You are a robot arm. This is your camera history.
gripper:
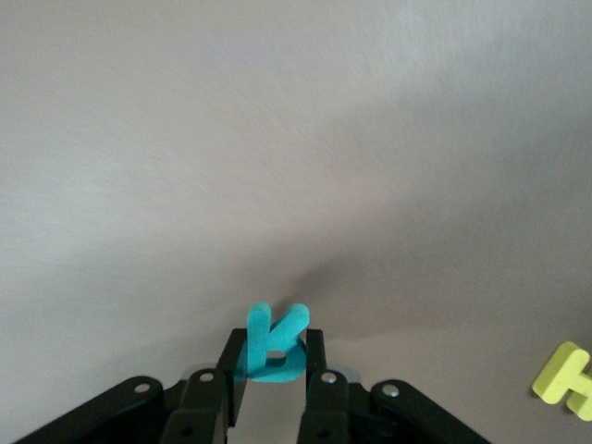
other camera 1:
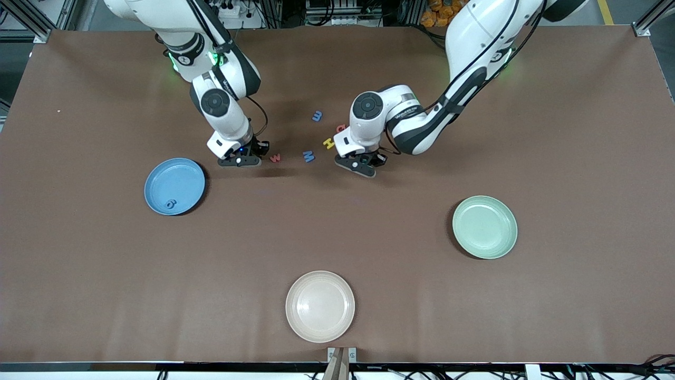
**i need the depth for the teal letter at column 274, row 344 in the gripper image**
approx. 14.8 cm

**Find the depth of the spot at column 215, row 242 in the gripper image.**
approx. 17.1 cm

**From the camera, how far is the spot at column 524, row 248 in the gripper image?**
approx. 16.8 cm

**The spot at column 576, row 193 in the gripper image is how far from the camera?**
approx. 16.2 cm

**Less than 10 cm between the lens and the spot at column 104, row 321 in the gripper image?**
no

